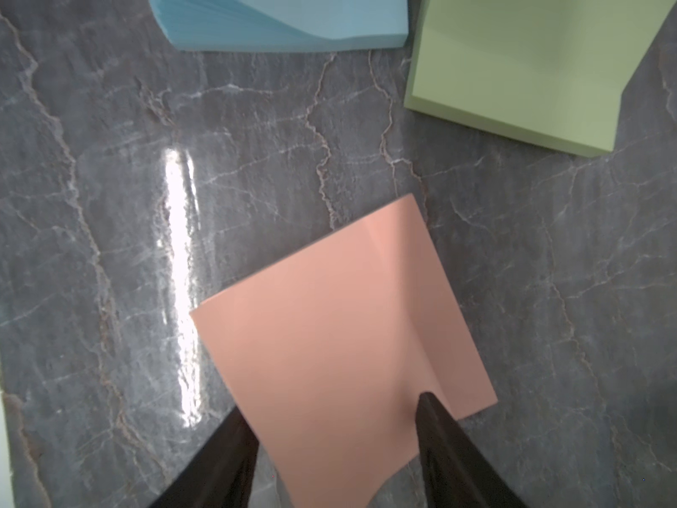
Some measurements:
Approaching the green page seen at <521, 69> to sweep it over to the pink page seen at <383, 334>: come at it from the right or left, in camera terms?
Right

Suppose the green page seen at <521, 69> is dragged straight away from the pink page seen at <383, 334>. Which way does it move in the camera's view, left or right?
Right

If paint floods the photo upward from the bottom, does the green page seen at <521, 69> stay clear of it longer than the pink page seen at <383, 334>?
Yes

